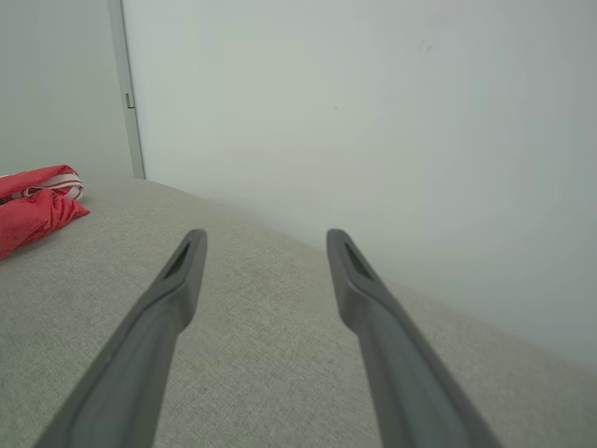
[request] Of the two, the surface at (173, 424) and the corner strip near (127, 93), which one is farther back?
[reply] corner strip near (127, 93)
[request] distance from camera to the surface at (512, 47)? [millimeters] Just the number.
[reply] 354
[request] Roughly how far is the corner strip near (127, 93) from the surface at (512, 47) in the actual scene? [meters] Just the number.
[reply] 0.764
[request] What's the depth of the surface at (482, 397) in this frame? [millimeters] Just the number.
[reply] 238
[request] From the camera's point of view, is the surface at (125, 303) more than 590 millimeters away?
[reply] no
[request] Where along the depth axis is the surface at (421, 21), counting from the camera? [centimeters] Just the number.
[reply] 38.8
